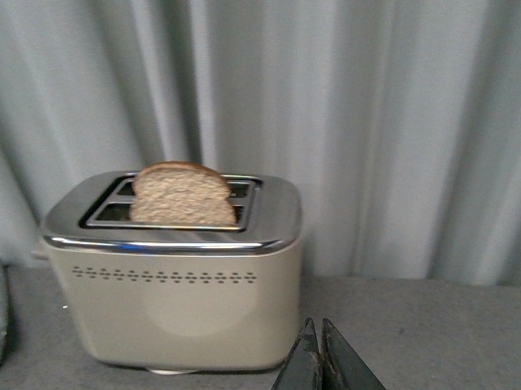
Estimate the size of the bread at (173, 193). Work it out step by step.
Actual size ≈ 9.1 cm
Endpoints: (135, 193), (229, 193)
Size in the image = 229 − 135 = 94 px
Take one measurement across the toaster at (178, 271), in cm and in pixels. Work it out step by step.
Actual size ≈ 23.5 cm
Endpoints: (54, 271), (299, 271)
Size in the image = 299 − 54 = 245 px
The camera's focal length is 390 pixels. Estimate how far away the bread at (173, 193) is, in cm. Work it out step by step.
Depth = focal length × actual size / size in the image = 390 × 9.1 / 94 = 37.8 cm
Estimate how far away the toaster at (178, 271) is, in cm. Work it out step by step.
Depth = focal length × actual size / size in the image = 390 × 23.5 / 245 = 37.4 cm
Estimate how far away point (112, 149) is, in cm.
50.3
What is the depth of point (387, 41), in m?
0.458
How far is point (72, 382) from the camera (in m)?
0.436
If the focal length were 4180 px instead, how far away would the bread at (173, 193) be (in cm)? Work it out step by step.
Depth = focal length × actual size / size in the image = 4180 × 9.1 / 94 = 404.7 cm
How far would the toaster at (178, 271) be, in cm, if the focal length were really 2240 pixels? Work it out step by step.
Depth = focal length × actual size / size in the image = 2240 × 23.5 / 245 = 214.9 cm
